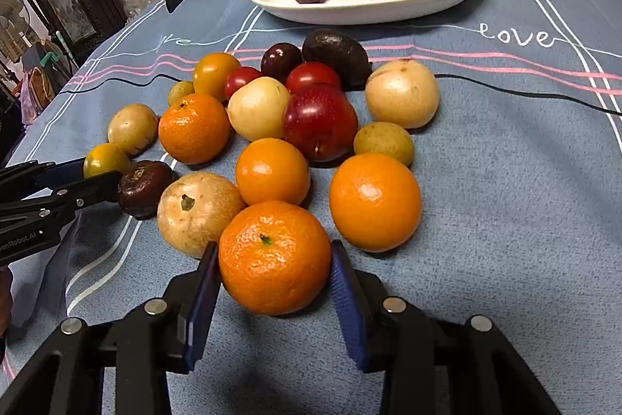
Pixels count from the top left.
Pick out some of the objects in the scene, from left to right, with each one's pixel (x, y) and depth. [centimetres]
1. beige round fruit: [133, 128], 21.0 cm
2. dark purple fruit: [140, 190], 16.5 cm
3. beige round fruit: [181, 89], 21.8 cm
4. orange fruit: [193, 130], 16.8 cm
5. beige round fruit: [194, 211], 13.2 cm
6. orange fruit: [210, 74], 20.5 cm
7. red tomato: [239, 77], 19.1 cm
8. beige round fruit: [256, 111], 16.0 cm
9. orange fruit: [270, 168], 12.8 cm
10. orange fruit: [274, 256], 9.7 cm
11. dark purple fruit: [278, 61], 19.3 cm
12. red tomato: [305, 74], 16.8 cm
13. orange fruit: [375, 200], 10.0 cm
14. beige round fruit: [390, 139], 12.6 cm
15. beige round fruit: [405, 93], 13.5 cm

